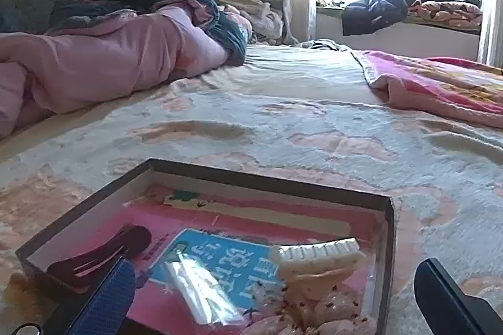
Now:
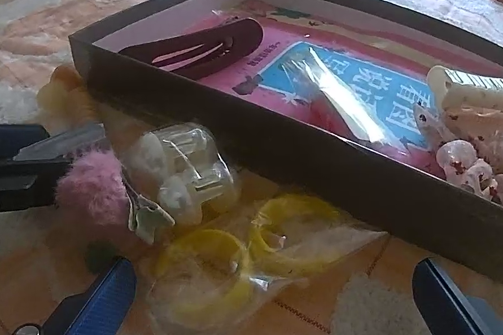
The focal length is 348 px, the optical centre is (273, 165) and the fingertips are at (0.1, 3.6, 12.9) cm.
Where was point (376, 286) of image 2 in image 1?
out of view
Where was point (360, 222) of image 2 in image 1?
out of view
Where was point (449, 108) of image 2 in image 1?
[284, 278]
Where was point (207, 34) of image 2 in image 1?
[107, 246]
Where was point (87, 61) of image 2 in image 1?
[30, 271]
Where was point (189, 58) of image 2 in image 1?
[97, 264]
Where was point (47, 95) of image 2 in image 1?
[8, 294]
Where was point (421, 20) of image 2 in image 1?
[290, 186]
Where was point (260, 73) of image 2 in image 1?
[151, 267]
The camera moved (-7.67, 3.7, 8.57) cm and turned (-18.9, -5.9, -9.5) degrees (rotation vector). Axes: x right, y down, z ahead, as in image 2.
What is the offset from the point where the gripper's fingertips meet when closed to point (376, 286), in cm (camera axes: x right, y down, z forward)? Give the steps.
In image 1: out of view, so can't triangulate
Depth ≈ 12.2 cm
Right of the camera ≈ 3.9 cm
Down from the camera ≈ 4.6 cm
Offset = (right, down, depth) − fingertips = (3.9, 4.6, 12.2) − (0.1, 3.6, 12.9) = (3.8, 1.0, -0.7) cm
If I closed now, would that point be between the fingertips? maybe
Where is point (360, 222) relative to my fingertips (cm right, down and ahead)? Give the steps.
In image 1: out of view, so can't triangulate
Depth ≈ 14.6 cm
Right of the camera ≈ 3.8 cm
Down from the camera ≈ 2.5 cm
Offset = (right, down, depth) − fingertips = (3.8, 2.5, 14.6) − (0.1, 3.6, 12.9) = (3.7, -1.1, 1.7) cm
If I closed now, would that point be between the fingertips? no
